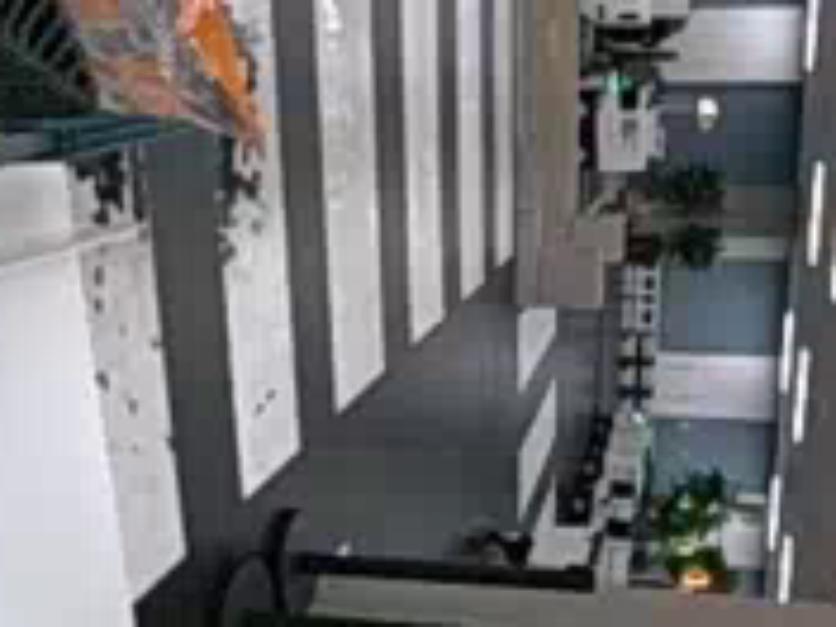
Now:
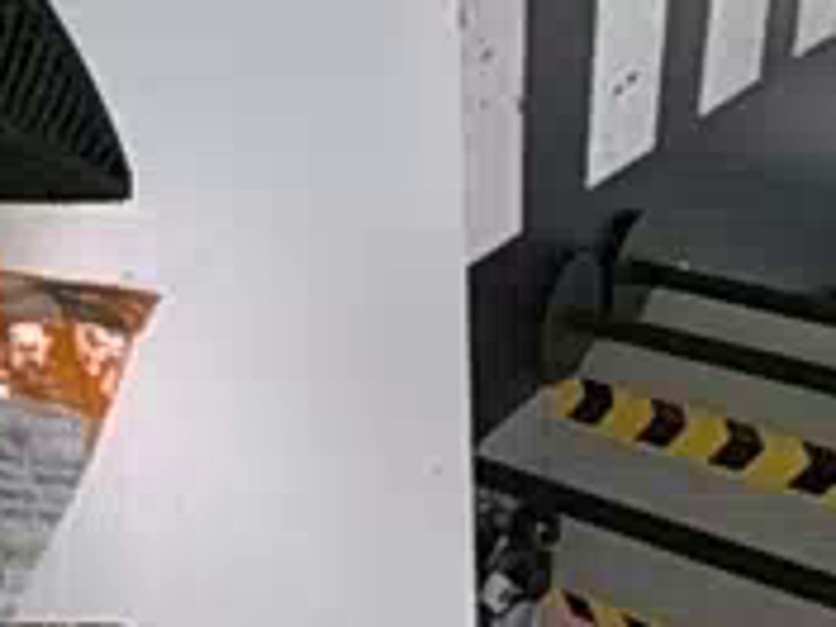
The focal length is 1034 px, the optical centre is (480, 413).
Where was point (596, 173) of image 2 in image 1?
[250, 484]
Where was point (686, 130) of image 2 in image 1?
[327, 428]
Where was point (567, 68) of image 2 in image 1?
[210, 401]
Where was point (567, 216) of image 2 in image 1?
[229, 527]
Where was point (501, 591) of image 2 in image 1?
out of view
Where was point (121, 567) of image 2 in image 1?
out of view
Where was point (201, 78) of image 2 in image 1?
out of view
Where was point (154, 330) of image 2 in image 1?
out of view
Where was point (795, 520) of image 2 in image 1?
out of view
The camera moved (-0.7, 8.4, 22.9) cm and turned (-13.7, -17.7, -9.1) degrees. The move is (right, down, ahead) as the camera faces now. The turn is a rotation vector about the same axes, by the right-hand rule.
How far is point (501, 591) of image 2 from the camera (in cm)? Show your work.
In image 1: out of view, so can't triangulate
Depth ≈ 255.3 cm
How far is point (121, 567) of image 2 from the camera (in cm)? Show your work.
In image 1: out of view, so can't triangulate
Depth ≈ 38.7 cm
